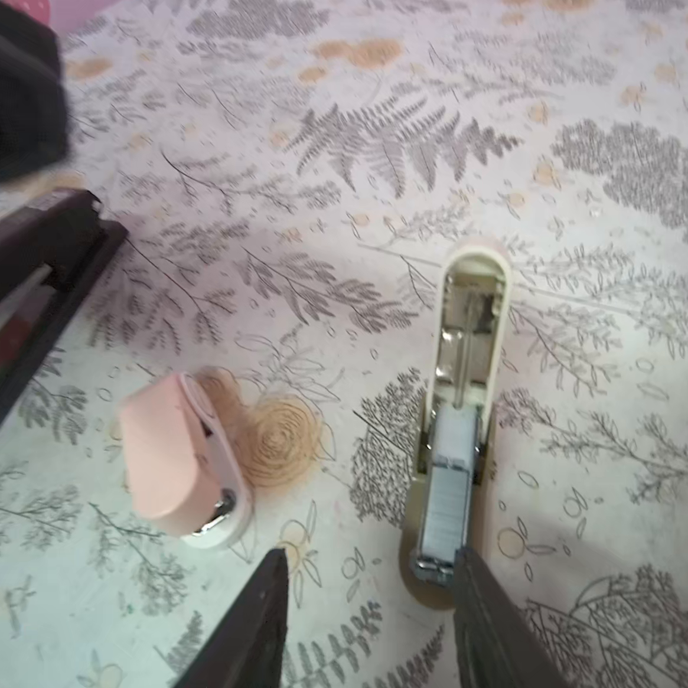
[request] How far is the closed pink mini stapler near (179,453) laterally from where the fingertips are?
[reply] 6.1 cm to the left
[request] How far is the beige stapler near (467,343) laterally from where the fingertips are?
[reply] 3.3 cm to the right
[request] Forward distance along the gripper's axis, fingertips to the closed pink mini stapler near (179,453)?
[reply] ~4.0 cm
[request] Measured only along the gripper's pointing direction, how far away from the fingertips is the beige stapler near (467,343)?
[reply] ~5.4 cm
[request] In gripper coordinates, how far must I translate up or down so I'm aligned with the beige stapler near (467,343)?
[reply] 2.9 cm up
